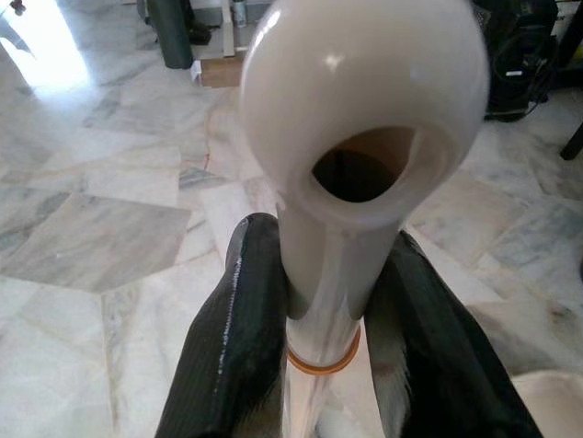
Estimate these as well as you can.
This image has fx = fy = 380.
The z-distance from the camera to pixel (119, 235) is 1.03 m.
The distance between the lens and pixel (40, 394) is 0.79 m.
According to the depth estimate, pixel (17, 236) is 1.03 m from the camera.
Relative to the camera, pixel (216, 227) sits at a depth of 1.04 m.
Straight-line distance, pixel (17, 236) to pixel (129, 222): 0.30 m.
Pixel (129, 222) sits 1.06 m from the camera.
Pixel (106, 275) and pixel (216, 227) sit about 0.30 m from each other.
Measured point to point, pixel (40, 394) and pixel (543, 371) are 1.08 m apart.
